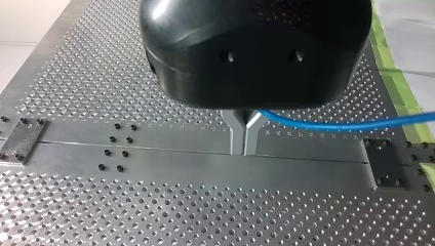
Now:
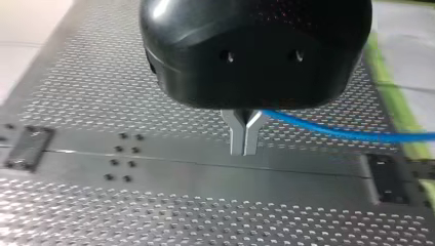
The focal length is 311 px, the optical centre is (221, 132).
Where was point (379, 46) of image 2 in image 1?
[382, 31]
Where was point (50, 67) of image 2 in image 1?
[48, 60]
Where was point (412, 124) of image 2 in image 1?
[413, 107]
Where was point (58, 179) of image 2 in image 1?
[51, 170]
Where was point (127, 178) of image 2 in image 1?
[121, 168]
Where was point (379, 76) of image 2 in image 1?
[381, 61]
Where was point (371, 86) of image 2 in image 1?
[373, 71]
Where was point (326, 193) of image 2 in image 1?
[323, 179]
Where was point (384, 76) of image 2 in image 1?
[386, 61]
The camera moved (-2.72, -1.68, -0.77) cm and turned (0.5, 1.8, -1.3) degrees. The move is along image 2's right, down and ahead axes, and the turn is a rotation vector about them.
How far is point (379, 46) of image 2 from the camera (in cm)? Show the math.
Match in image 1: (382, 31)
Lens distortion: small
With the camera's turn undone = (382, 31) rotated by (-0.5, -1.8, 1.3) degrees = (372, 39)
Disparity in x = 372 − 379 = -7 px, too small to triangulate
Depth by eye ≈ 82.6 cm
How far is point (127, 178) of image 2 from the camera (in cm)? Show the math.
Match in image 1: (121, 168)
Lens distortion: small
With the camera's turn undone = (121, 168) rotated by (-0.5, -1.8, 1.3) degrees = (109, 169)
Disparity in x = 109 − 127 = -18 px
Pixels from centre = 109 − 221 = -112 px
Depth = (focal length × move right − pixels from centre × move ahead) ÷ disparity = (311 × (-2.72) − (-112) × (-0.77)) ÷ (-18) = (-845.92 − 86.24) ÷ (-18) = -932.16 ÷ (-18) = 51.8 cm
